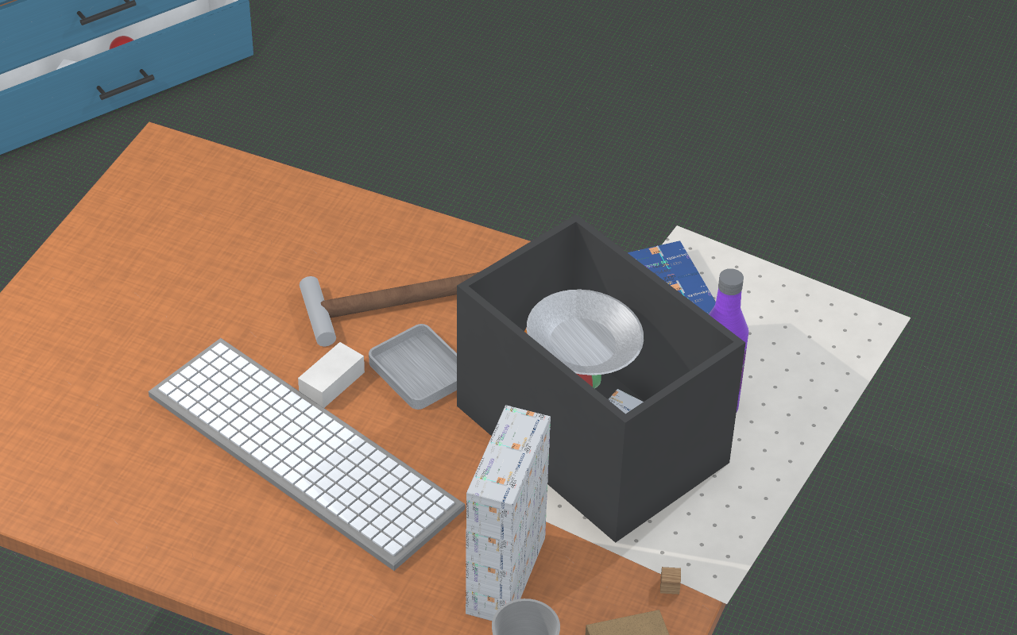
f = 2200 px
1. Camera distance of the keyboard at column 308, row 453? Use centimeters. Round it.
278 centimeters
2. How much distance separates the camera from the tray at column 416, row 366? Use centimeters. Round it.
291 centimeters
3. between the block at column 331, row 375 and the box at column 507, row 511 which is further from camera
the block
